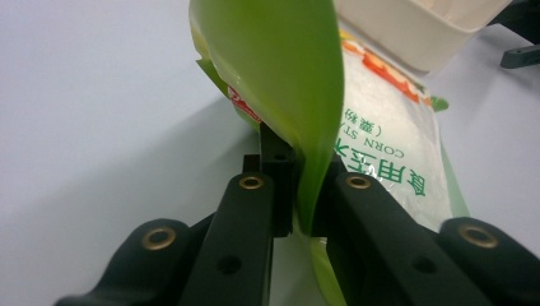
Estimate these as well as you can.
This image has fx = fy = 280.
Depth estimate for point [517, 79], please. Around 32 cm
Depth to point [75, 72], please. Around 18 cm
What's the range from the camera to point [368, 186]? Around 8 cm
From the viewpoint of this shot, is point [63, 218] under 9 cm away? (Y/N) N
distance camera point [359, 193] Around 7 cm
